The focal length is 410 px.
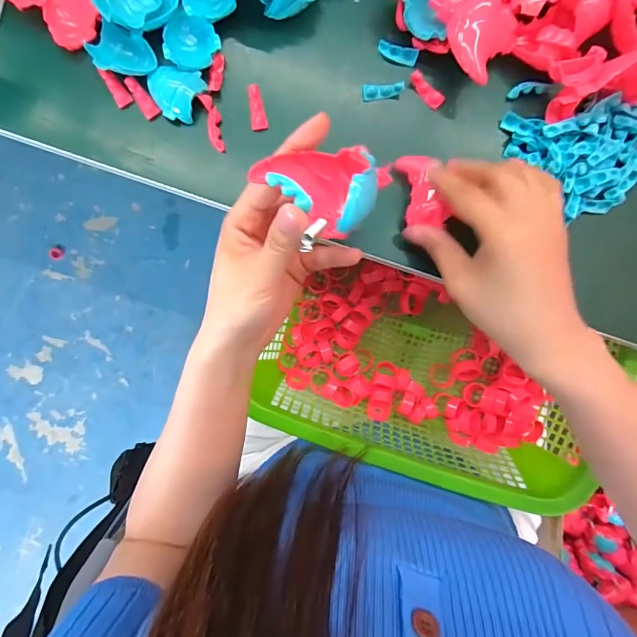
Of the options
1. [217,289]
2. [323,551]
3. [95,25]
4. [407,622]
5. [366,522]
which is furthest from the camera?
[95,25]

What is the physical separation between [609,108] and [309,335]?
1.044 feet

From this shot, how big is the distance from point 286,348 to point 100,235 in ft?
2.711

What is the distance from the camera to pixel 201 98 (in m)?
0.289

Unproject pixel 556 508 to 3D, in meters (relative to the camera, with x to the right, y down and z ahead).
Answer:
(0.201, 0.161, 0.349)

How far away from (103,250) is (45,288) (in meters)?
0.183

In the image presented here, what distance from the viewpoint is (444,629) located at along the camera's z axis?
18.1 cm

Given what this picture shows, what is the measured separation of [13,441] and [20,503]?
0.170 m

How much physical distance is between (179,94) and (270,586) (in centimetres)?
31.2

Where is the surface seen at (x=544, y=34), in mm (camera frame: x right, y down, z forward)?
(155, -196, 283)

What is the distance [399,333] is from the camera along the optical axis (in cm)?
46.1

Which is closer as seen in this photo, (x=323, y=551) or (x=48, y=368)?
(x=323, y=551)

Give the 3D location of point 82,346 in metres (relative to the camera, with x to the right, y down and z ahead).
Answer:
(-0.618, 0.074, 1.041)

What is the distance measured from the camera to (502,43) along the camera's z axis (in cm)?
28.5

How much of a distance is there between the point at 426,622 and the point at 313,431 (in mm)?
200

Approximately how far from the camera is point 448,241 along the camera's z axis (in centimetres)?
27.7

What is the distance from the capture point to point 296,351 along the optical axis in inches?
17.41

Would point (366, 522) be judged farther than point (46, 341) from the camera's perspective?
No

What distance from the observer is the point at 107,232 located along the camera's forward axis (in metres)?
1.043

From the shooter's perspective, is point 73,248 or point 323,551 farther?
point 73,248

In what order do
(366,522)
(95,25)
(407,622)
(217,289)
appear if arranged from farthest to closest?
(95,25) → (217,289) → (366,522) → (407,622)

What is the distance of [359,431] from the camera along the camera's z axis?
40.5cm

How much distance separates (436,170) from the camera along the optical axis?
0.903 ft
